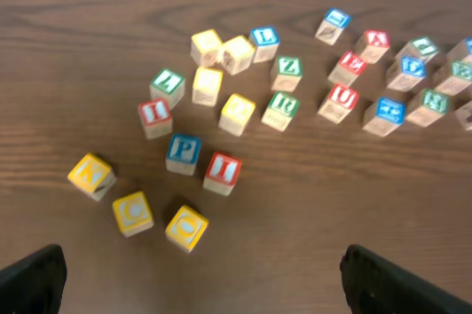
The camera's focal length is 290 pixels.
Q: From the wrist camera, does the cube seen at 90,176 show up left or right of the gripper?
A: Left, as far as I can tell.
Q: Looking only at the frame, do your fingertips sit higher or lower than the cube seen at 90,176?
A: In the frame, the fingertips appear lower than the cube seen at 90,176.
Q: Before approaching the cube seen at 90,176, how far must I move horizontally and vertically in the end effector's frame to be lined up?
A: It's 106 mm to the left and 64 mm down in the gripper's frame.
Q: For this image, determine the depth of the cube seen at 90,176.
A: Maybe 277 mm.
